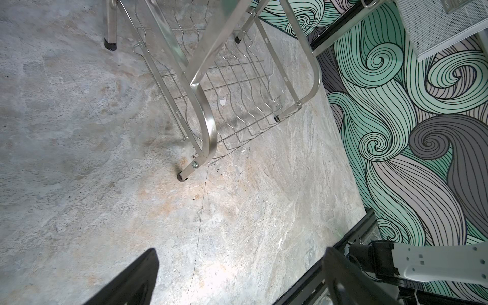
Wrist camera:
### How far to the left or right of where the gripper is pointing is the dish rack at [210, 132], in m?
Left: 0.029 m

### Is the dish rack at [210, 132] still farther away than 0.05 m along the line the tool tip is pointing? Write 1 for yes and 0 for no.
1

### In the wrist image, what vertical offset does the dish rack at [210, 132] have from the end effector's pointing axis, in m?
Up: 0.030 m

